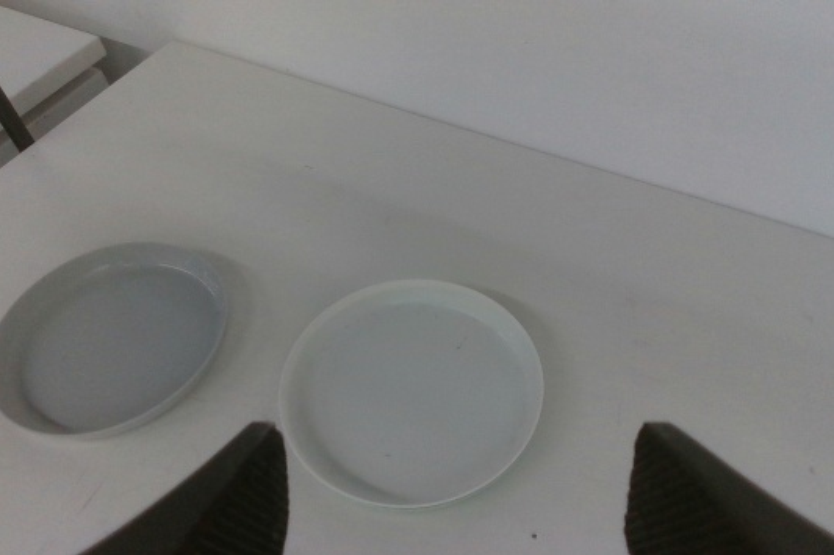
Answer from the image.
**Question:** Quick one: is the white bowl located at column 410, row 390 under 10 centimeters wide?
**Answer:** no

